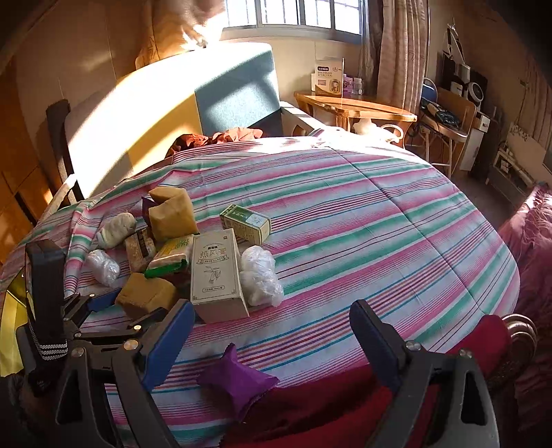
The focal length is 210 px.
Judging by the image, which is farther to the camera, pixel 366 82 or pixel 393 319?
pixel 366 82

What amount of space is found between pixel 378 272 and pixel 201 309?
8.71 inches

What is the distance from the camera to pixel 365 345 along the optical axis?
8.8 centimetres

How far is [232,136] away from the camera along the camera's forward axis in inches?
25.44

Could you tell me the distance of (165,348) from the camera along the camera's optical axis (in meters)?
0.076

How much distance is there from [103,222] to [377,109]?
113.6 centimetres

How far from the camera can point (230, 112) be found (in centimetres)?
81.0

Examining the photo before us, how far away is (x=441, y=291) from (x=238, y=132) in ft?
2.530

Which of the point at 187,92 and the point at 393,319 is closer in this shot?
the point at 393,319

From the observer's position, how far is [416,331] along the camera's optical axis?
18.9 cm

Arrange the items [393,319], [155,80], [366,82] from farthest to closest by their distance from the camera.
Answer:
[366,82] → [155,80] → [393,319]

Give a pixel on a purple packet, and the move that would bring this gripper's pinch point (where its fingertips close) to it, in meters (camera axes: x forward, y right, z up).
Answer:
(238, 382), offset (0.023, -0.030, -0.086)

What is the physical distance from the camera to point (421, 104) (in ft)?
3.407

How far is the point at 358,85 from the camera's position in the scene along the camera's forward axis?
100.3cm

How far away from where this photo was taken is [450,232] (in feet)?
0.960

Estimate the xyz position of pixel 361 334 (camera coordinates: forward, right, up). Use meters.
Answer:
(0.095, 0.046, -0.048)

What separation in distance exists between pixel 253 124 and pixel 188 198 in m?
0.742

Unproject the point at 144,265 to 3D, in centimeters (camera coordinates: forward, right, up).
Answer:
(25.4, -17.5, -3.4)
